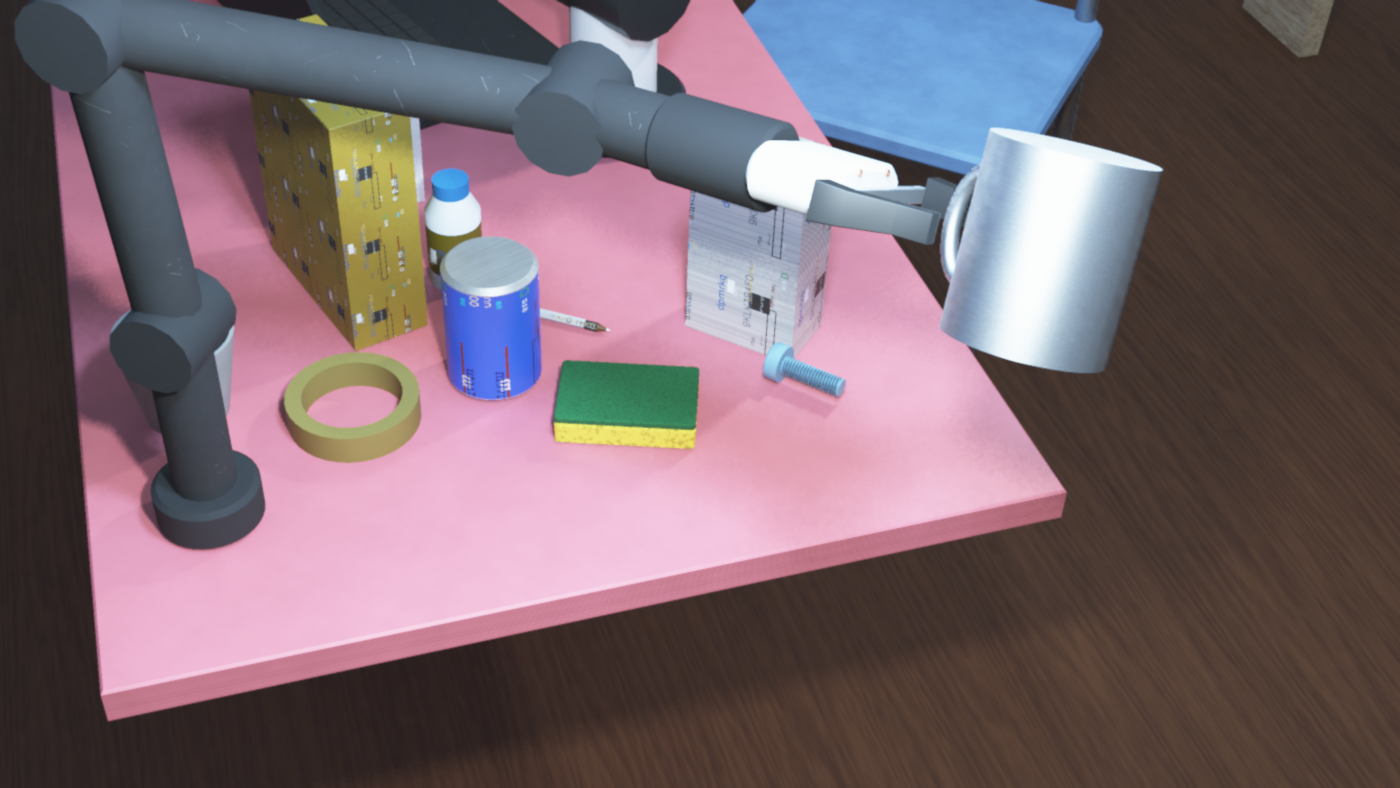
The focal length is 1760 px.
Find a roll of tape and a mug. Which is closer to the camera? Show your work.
Roll of tape: at (359, 437), depth ≈ 130.2 cm
Mug: at (1044, 249), depth ≈ 87.5 cm
Depths: 87.5 < 130.2
Closer to the camera: mug
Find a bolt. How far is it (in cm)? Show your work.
Location: (799, 371)
Edges: (765, 357), (844, 388)
Size in pixels = √((844 − 765)² + (388 − 357)²) = 85 px
True size ≈ 6.7 cm
Distance = focal length × true size / size in pixels = 1760 × 6.7 / 85 = 138.7 cm
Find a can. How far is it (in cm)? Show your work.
Location: (491, 317)
Edges: (488, 237), (493, 400)
Size in pixels = √((493 − 488)² + (400 − 237)²) = 163 px
True size ≈ 12.6 cm
Distance = focal length × true size / size in pixels = 1760 × 12.6 / 163 = 136.0 cm
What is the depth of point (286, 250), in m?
1.48
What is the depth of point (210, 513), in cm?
122.2
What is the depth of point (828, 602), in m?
2.16
